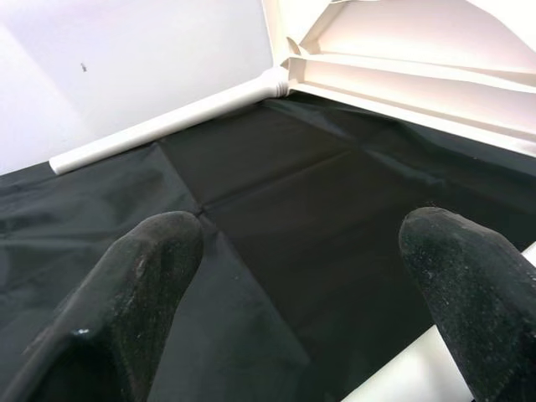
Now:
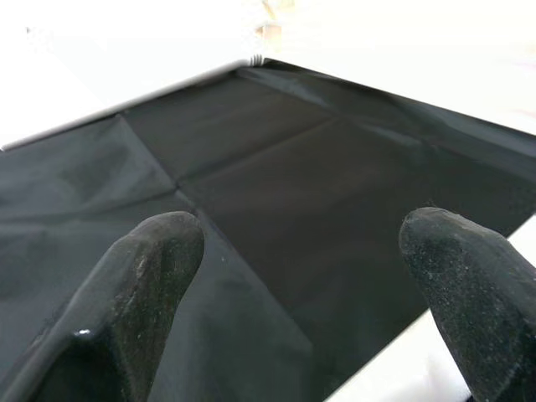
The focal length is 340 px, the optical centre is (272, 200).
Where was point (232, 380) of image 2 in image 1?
[238, 387]
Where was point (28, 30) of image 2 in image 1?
[84, 67]
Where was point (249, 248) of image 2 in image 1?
[262, 270]
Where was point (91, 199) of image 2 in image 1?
[128, 220]
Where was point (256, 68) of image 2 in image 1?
[282, 99]
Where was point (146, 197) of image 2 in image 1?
hidden
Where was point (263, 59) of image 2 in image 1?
[288, 89]
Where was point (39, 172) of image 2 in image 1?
[85, 194]
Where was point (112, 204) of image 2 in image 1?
hidden
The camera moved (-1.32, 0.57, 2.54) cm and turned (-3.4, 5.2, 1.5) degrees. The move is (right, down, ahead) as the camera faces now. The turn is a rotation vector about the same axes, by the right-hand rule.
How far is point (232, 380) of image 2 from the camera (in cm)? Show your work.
Match in image 1: (238, 387)
Lens distortion: small
Corrected for the turn = (238, 387) rotated by (3.4, -5.2, -1.5) degrees = (213, 365)
Disparity in x = 213 - 232 = -19 px
Pixels from centre = 213 - 272 = -59 px
Depth = (focal length × move right - pixels from centre × move ahead) / disparity = (340 × (-1.32) - (-59) × 2.54) / (-19) = (-448.8 - (-149.86)) / (-19) = -298.94 / (-19) = 15.7 cm
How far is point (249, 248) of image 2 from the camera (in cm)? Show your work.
Match in image 1: (262, 270)
Lens distortion: small
Corrected for the turn = (262, 270) rotated by (3.4, -5.2, -1.5) degrees = (233, 250)
Disparity in x = 233 - 249 = -16 px
Pixels from centre = 233 - 272 = -39 px
Depth = (focal length × move right - pixels from centre × move ahead) / disparity = (340 × (-1.32) - (-39) × 2.54) / (-16) = (-448.8 - (-99.06)) / (-16) = -349.74 / (-16) = 21.9 cm
